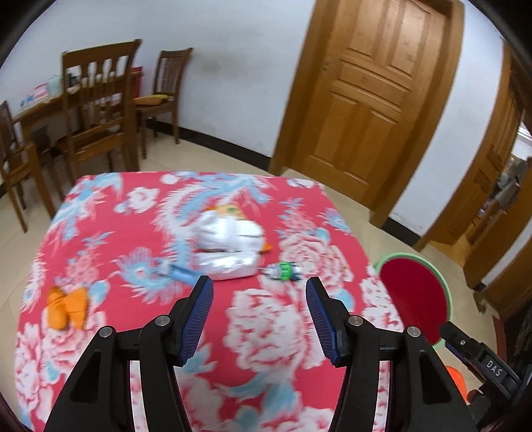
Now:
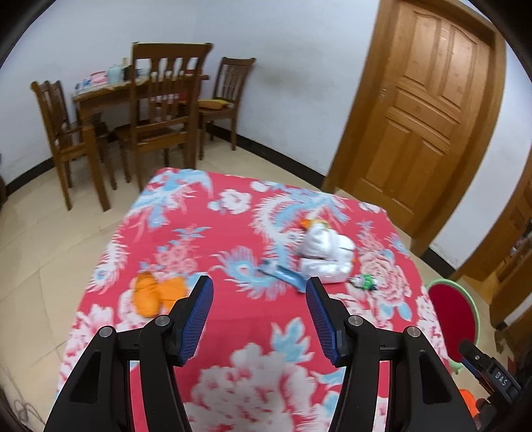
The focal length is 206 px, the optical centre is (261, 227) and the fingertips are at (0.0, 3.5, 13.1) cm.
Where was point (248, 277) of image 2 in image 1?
[144, 280]
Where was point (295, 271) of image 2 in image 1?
[190, 269]
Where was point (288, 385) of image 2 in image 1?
[190, 398]
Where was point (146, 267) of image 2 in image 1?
[59, 281]
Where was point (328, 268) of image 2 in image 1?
[225, 261]
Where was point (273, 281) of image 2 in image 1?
[169, 282]
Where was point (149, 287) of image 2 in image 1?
[56, 301]
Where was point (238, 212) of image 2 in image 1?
[142, 210]
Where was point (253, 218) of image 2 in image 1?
[156, 215]
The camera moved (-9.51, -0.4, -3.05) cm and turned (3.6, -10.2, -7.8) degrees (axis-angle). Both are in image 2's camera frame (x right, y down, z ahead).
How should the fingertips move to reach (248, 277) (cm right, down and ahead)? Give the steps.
In image 1: (144, 280)
Lens distortion: too large to triangulate
Depth ≈ 26.6 cm
Right of the camera = (x − centre x) × depth / focal length = (248 − 261) × 26.6 / 206 = -1.7 cm
Down from the camera = (y − centre y) × depth / focal length = (277 − 227) × 26.6 / 206 = 6.5 cm
From the fingertips = (right, down, depth) − fingertips = (-1.7, 6.5, 26.6) − (0.0, 3.5, 13.1) = (-1.7, 3.0, 13.5) cm
Between the fingers? no
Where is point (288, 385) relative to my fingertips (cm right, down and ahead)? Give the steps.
In image 1: (190, 398)
Lens distortion: too large to triangulate
Depth ≈ 17.0 cm
Right of the camera ≈ 2.8 cm
Down from the camera ≈ 16.8 cm
From the fingertips = (right, down, depth) − fingertips = (2.8, 16.8, 17.0) − (0.0, 3.5, 13.1) = (2.8, 13.3, 3.9) cm
Between the fingers? no
